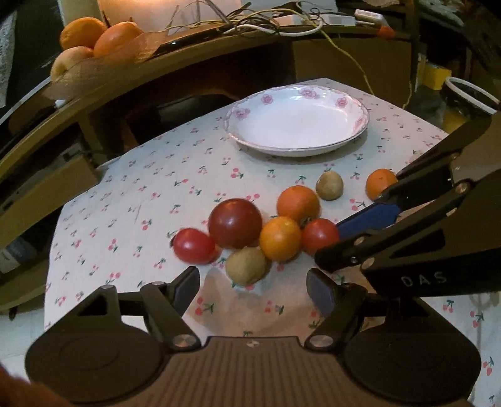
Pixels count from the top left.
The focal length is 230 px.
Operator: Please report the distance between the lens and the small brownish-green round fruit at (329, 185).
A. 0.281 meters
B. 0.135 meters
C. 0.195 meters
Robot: C
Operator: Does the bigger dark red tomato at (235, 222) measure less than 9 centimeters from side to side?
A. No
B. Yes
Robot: B
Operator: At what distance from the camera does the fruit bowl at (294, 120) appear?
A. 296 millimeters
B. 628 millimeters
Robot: A
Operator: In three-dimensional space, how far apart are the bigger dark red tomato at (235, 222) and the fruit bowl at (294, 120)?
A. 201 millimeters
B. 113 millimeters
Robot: A
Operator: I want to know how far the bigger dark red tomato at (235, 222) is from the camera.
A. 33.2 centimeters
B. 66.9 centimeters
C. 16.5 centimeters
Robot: C
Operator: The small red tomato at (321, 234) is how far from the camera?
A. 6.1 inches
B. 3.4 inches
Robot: A
